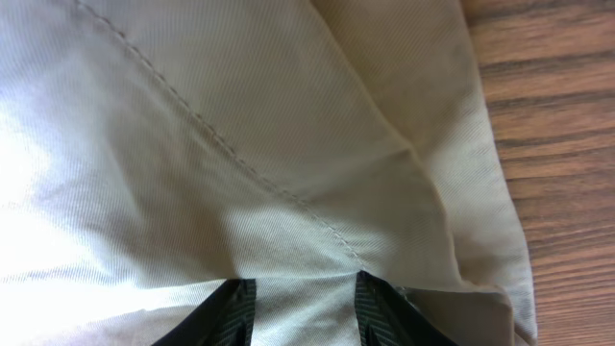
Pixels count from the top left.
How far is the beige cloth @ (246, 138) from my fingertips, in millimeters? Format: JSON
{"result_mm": 53}
